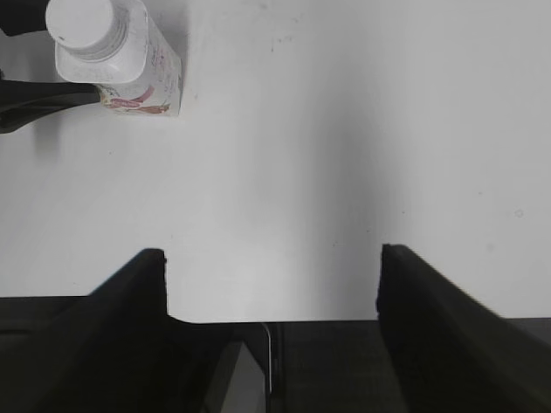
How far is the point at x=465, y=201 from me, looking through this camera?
About 13.7in.

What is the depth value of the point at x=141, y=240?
About 14.0in.

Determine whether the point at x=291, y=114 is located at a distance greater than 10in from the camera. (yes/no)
Yes.

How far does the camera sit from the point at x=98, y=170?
About 14.1in.

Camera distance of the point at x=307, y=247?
About 13.9in.

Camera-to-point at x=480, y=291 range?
About 13.7in.

